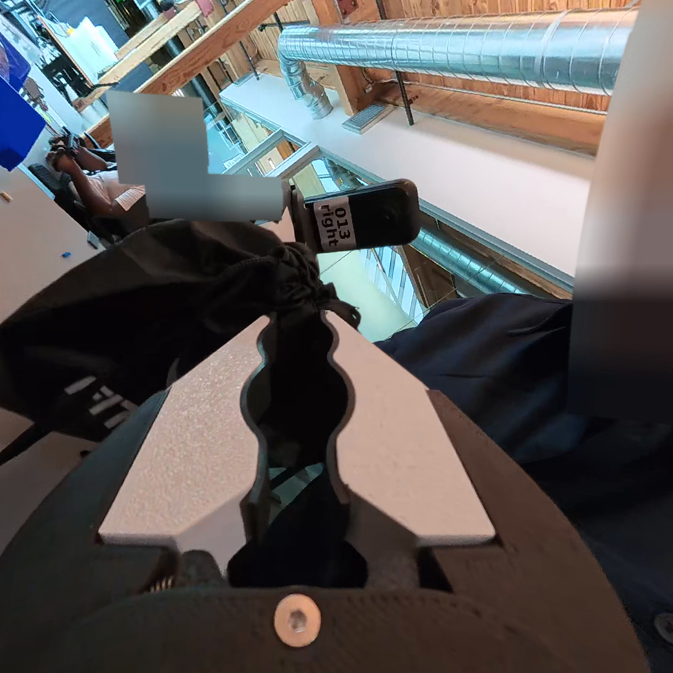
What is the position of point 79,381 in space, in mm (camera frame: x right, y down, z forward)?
(-96, 17, 132)

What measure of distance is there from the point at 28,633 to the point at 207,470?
0.108 ft

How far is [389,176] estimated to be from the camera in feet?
11.123

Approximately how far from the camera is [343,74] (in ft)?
13.137

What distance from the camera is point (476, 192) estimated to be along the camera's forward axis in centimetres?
278.0

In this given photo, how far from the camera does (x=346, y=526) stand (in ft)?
0.233

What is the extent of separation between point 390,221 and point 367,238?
0.022 meters

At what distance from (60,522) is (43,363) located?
0.090 m

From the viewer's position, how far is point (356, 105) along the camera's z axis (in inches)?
167.75

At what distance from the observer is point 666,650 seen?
0.216m

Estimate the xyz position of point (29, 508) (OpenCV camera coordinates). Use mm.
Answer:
(-191, 107, 215)

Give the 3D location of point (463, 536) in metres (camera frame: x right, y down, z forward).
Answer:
(0.021, 0.033, 0.064)

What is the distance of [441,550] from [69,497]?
0.065 m

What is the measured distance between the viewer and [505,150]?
9.474 feet

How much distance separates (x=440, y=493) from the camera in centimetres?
7.0

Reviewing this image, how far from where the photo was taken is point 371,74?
4.148 m

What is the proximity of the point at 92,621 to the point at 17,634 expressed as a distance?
12mm
